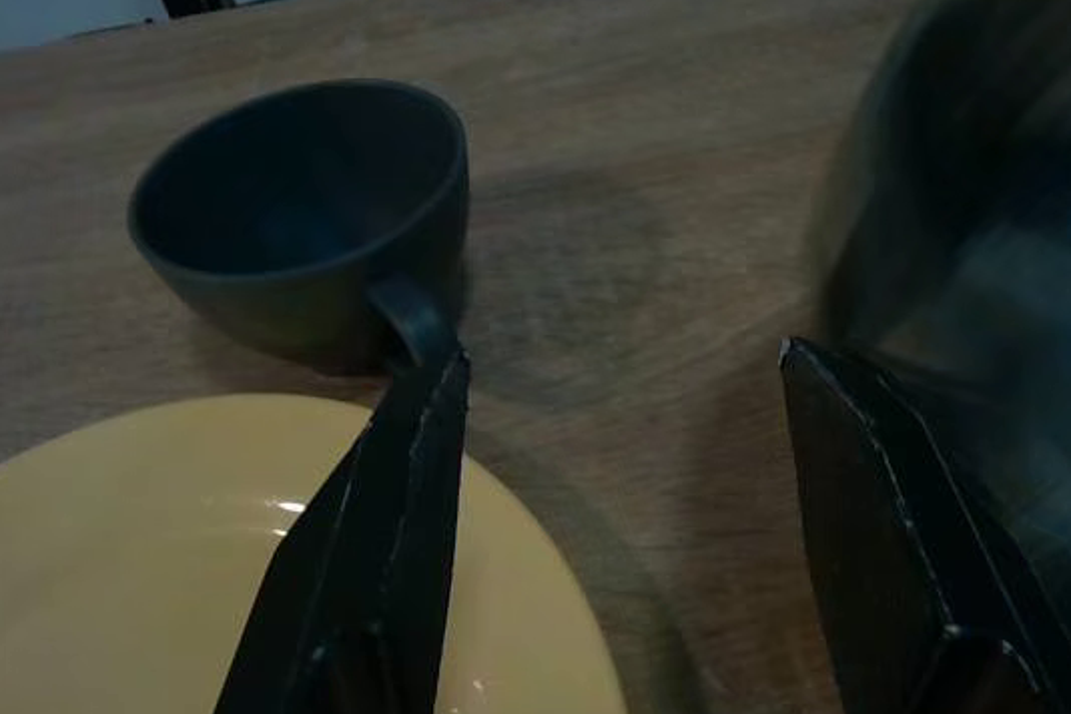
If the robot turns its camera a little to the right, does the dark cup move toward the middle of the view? no
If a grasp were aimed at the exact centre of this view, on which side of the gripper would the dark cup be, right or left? left
